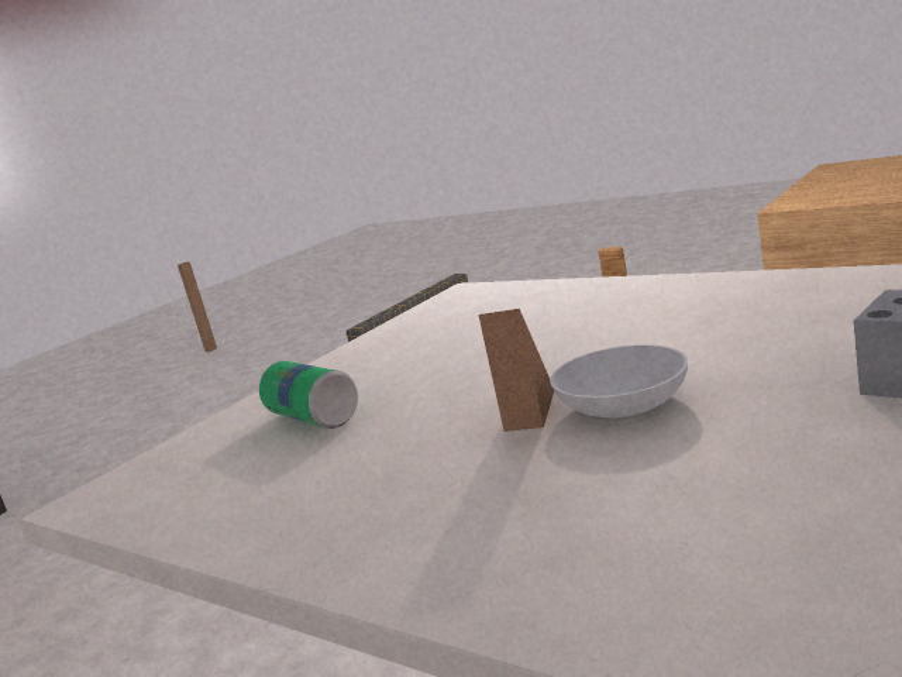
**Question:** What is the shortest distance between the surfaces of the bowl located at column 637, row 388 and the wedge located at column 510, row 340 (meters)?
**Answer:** 0.010

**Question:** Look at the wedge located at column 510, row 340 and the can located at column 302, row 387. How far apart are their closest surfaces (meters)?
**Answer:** 0.184

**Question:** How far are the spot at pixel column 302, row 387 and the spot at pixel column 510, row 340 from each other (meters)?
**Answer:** 0.267

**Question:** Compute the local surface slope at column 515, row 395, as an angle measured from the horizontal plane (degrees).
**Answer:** 90

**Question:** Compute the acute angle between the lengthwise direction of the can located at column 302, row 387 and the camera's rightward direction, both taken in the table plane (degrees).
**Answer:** 48

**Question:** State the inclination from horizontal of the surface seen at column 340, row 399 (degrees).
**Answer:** 90

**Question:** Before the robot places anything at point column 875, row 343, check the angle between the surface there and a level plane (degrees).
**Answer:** 90

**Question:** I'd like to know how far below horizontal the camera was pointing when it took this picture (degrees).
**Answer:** 16

